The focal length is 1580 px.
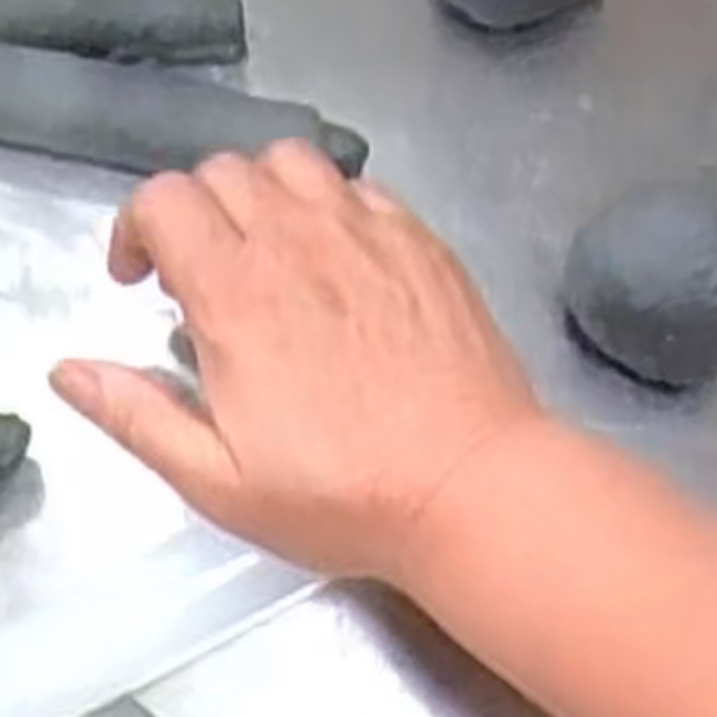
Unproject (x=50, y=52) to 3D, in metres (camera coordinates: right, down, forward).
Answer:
(-0.096, -0.094, 0.498)

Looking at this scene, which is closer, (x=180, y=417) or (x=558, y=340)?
(x=180, y=417)

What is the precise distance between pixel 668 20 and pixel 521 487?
0.232 metres

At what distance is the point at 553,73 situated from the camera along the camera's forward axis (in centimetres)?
53.7

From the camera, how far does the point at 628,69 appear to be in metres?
0.538

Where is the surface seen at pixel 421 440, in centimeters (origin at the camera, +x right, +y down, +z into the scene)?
(1.5, 2.0, 38.7)

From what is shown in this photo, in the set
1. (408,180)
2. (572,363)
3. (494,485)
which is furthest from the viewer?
(408,180)

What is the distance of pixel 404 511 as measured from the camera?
380 millimetres

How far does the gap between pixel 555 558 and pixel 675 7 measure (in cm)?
25.7

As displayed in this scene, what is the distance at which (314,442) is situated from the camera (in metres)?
0.389

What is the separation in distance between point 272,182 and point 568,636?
0.502 ft

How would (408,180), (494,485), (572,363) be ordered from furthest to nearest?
(408,180), (572,363), (494,485)

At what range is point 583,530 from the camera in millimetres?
359

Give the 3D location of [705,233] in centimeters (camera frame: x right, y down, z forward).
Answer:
(9.5, -3.4, 44.7)

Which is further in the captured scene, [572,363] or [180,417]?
[572,363]

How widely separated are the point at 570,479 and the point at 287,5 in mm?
361

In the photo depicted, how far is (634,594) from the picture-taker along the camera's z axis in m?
0.343

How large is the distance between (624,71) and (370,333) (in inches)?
7.19

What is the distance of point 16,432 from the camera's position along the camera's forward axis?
44.2 cm

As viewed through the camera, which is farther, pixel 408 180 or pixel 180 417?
pixel 408 180

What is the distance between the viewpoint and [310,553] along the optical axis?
38.6 cm

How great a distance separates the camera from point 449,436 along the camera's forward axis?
0.387m

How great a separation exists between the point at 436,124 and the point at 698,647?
0.258 metres
